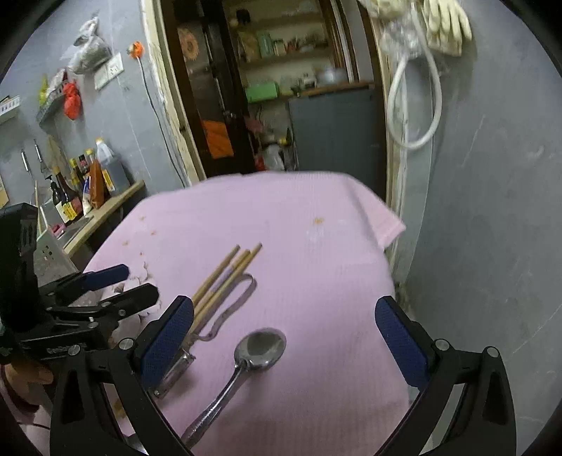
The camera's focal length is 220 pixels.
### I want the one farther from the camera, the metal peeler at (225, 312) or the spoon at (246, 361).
metal peeler

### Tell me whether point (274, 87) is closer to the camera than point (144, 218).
no

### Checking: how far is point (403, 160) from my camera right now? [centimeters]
59.5

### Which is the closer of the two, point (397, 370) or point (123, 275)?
point (397, 370)

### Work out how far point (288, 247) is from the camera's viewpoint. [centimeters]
24.3

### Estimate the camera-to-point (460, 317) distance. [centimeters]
44.4

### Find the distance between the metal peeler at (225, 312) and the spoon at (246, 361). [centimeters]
5.7

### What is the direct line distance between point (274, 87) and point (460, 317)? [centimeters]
181.9

